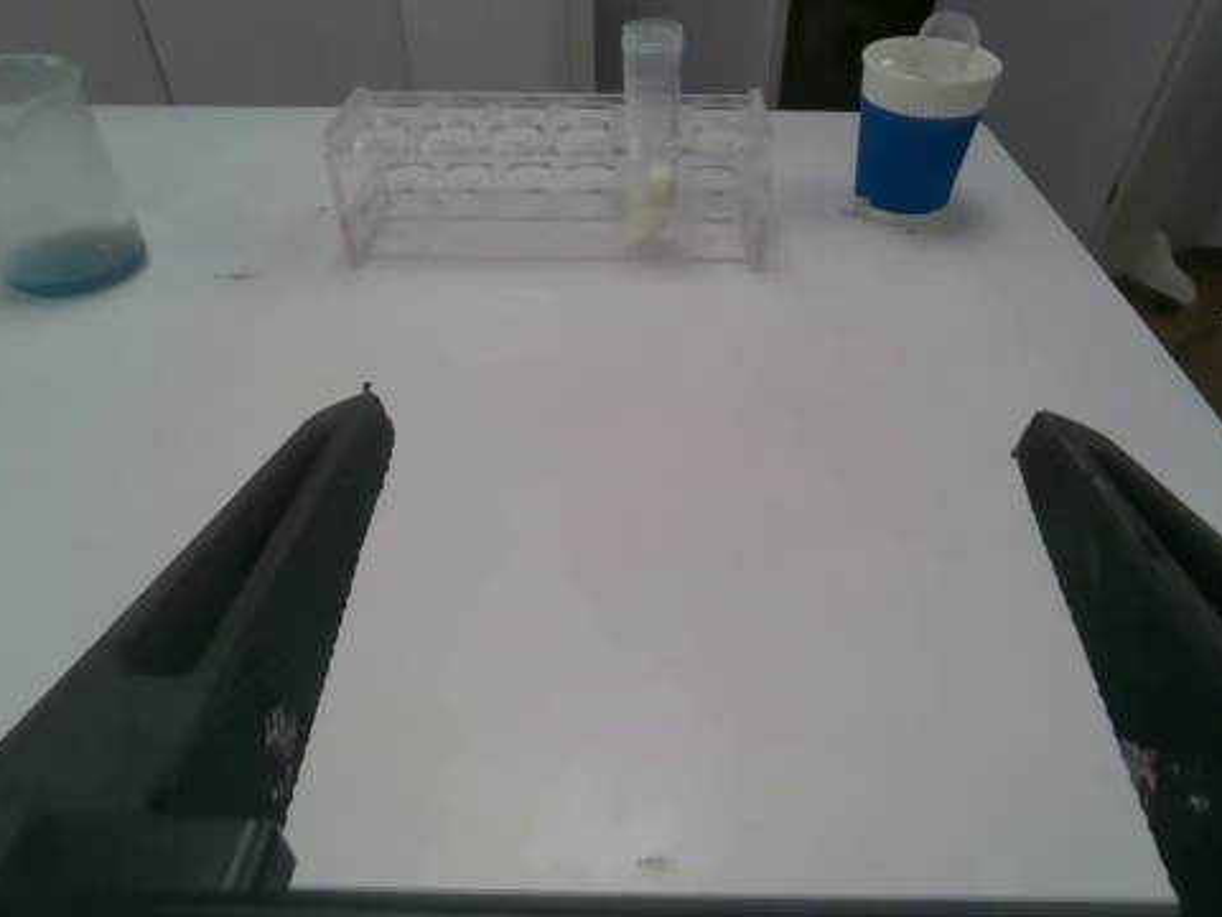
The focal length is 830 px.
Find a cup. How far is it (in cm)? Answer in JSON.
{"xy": [922, 110], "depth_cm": 46.0}
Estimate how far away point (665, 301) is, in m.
0.45
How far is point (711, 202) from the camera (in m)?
0.48
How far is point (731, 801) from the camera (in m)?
0.25
